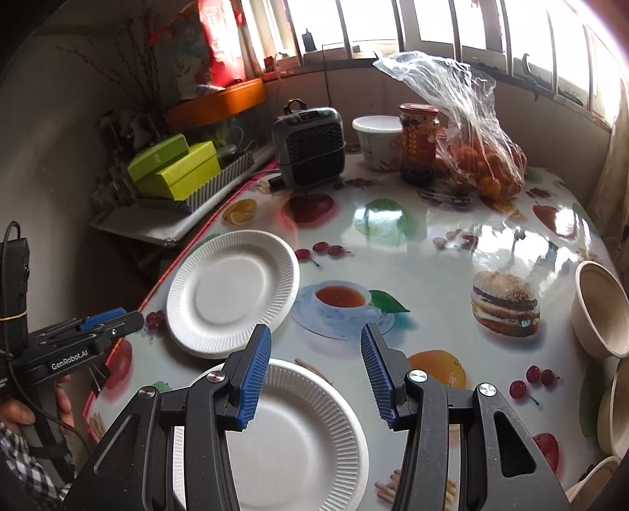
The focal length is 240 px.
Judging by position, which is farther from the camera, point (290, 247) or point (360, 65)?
point (360, 65)

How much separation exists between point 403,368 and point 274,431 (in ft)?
0.480

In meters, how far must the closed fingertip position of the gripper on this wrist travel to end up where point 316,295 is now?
0.126

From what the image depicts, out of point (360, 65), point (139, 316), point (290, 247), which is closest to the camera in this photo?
point (139, 316)

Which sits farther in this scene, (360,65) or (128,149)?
(128,149)

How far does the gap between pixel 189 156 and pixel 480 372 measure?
604 millimetres

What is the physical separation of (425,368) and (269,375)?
0.441 feet

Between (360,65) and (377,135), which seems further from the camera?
(360,65)

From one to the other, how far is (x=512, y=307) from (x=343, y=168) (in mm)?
343

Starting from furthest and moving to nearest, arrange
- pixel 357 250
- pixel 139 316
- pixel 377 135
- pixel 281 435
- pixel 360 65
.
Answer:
1. pixel 360 65
2. pixel 377 135
3. pixel 357 250
4. pixel 139 316
5. pixel 281 435

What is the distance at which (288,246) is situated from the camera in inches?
11.44

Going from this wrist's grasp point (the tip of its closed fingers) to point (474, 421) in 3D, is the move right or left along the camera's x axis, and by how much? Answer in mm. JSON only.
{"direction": "right", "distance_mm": 52}

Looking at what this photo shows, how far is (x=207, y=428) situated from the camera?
51 mm

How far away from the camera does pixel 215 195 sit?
0.493 meters

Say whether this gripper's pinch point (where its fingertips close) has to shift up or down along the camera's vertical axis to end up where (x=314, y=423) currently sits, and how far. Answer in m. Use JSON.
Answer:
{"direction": "down", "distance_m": 0.089}

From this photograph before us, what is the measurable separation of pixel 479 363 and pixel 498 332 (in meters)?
0.041

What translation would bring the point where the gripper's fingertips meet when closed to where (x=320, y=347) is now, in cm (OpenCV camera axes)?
(0.5, 3.8, 8.5)

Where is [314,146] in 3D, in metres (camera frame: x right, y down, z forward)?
(0.001, -0.189, 0.346)

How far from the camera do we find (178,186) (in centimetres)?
44.3

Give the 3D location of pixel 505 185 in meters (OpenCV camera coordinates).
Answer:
(0.317, -0.135, 0.290)

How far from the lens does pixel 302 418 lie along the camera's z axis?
6.68 inches

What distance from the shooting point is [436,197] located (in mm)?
339

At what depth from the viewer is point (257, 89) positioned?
52.3 cm

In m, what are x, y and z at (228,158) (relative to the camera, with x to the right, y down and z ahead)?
(-0.216, -0.272, 0.537)

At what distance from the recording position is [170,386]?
8.06 inches

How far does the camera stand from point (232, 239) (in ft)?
1.040

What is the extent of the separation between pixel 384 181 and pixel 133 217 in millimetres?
677
